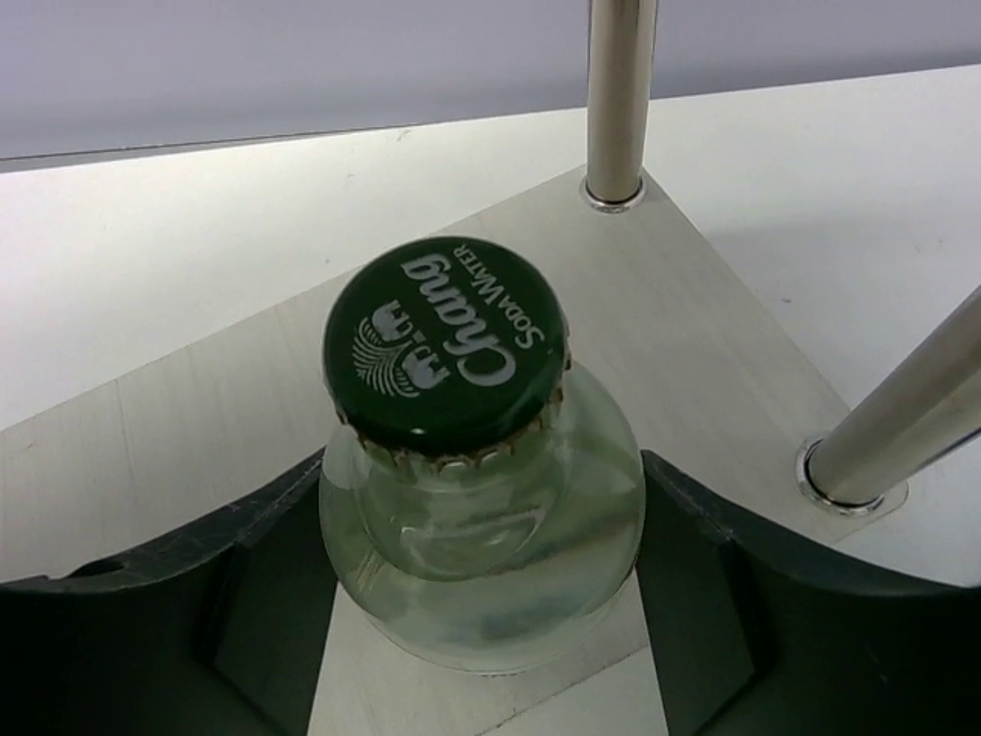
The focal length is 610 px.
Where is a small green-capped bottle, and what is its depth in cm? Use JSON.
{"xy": [482, 483], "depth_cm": 9.3}
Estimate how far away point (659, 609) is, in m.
0.11
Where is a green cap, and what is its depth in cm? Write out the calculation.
Pixel: (448, 348)
Edges: (324, 346), (566, 346)
Apparent size = 566 - 324 = 242 px
True size ≈ 3.6 cm
Distance = focal length · true size / apparent size = 610 · 3.6 / 242 = 9.1 cm
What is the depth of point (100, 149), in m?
0.47
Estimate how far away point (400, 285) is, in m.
0.09
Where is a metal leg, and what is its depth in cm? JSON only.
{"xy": [621, 23], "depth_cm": 19.7}
